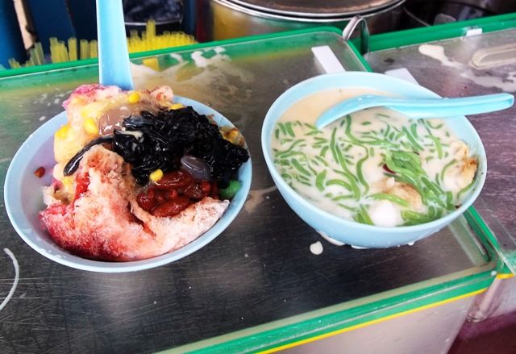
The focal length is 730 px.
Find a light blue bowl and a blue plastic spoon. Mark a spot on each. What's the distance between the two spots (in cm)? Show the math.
Light blue bowl: pixel (33, 200), depth ~ 45.6 cm
Blue plastic spoon: pixel (420, 106), depth ~ 48.7 cm
Gap across the image ~ 25.5 cm
Depth gap = 48.7 - 45.6 = 3.1 cm
Distance = sqrt(gap across the image**2 + depth gap**2) = sqrt(25.5**2 + 3.1**2) = 25.7 cm
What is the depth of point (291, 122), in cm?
49.3
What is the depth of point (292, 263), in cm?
46.6
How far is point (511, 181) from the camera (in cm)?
53.1
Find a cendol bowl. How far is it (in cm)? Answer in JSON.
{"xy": [351, 226], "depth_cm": 41.9}
